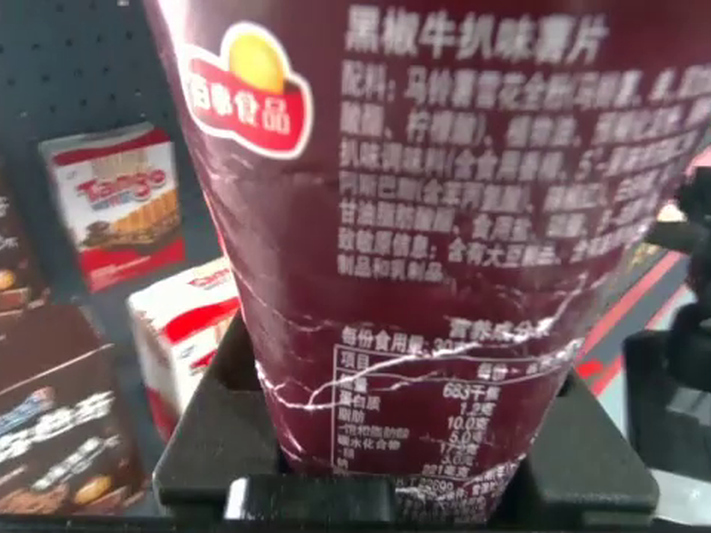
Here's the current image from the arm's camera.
Is it more than 400 millimeters from the camera to the point at column 68, row 406? Format: JSON
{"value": false}

the depth at the point at column 86, row 21 in mm? Roughly is fine. Format: JSON
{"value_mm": 383}

Can you estimate how far the point at column 68, row 406 is from the point at column 125, row 230 in mm? Roughly is fine. Format: JSON
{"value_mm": 254}

How far are the point at column 693, row 370 and the point at column 86, row 21 from each other in mm? Roughly is fine. Format: JSON
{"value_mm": 631}

The point at column 97, row 31 is it farther from camera than the point at column 693, row 370? Format: JSON
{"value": false}

Which one's further back, the point at column 125, row 230 or the point at column 128, row 443? Format: JSON
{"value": "point at column 125, row 230"}

Determine the distance from the point at column 97, row 31 to the point at column 25, row 138. Measure in mm. Roughly is fine. Format: JSON
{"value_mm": 105}

How far away does the point at column 25, row 138 sit from the point where this was shot in mm? Roughly is fine. Format: JSON
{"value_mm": 388}

